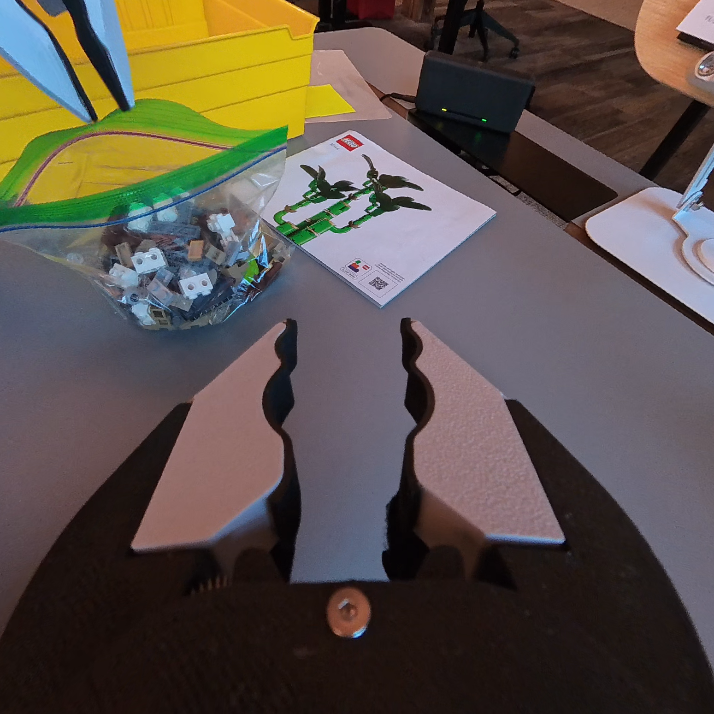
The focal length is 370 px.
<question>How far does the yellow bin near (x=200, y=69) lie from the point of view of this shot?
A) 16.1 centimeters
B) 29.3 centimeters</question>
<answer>B</answer>
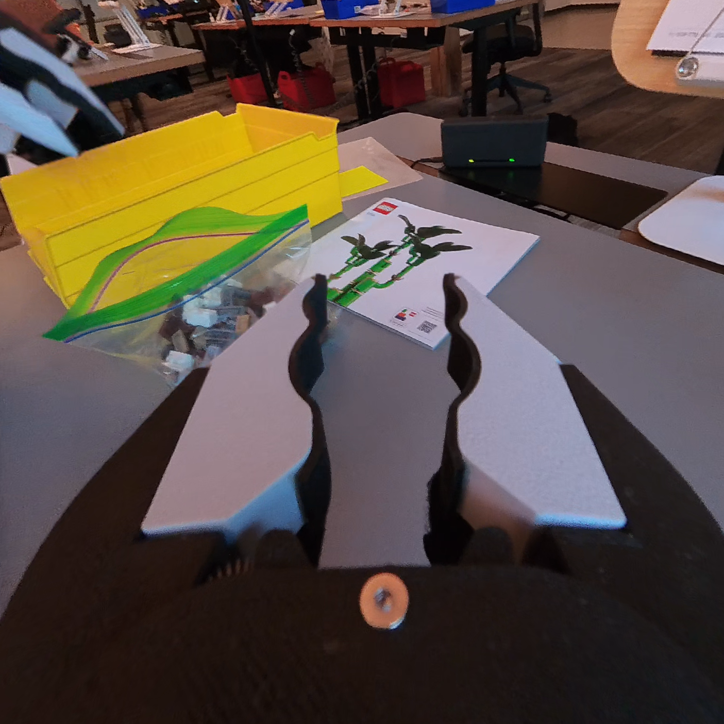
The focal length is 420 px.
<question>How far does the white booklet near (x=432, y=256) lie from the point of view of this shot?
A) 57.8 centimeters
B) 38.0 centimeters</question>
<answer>B</answer>
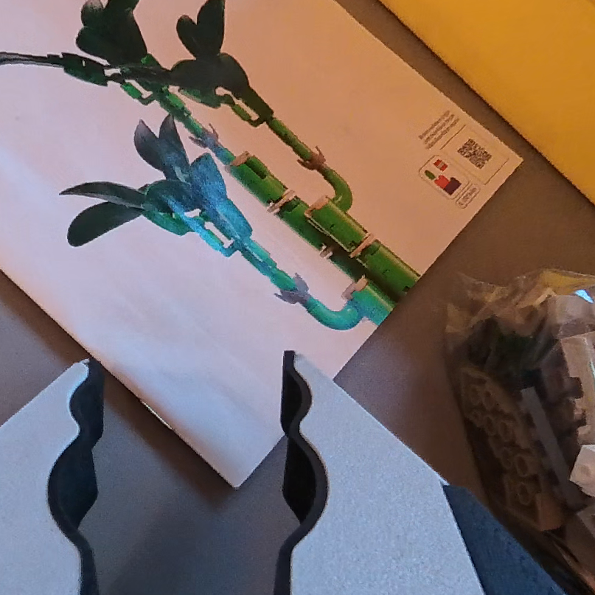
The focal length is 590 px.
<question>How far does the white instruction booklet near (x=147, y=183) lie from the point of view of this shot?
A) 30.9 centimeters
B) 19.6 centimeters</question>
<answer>B</answer>
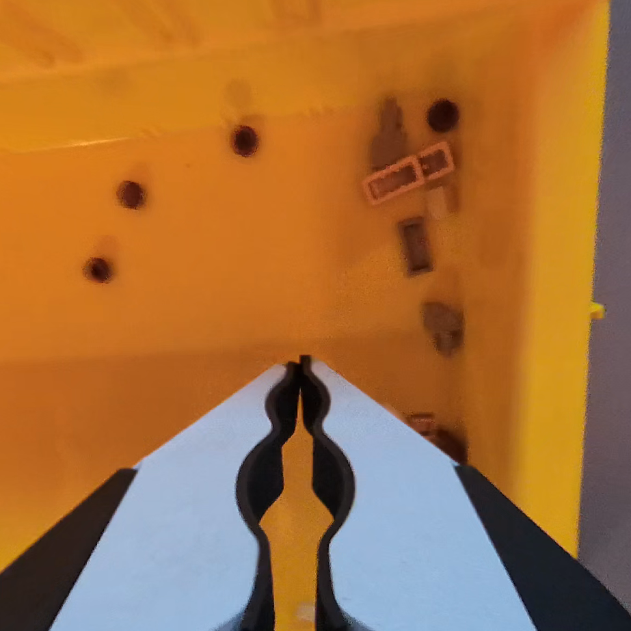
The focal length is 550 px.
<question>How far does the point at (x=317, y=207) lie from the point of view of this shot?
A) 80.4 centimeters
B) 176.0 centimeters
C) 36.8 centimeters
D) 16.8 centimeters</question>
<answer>D</answer>
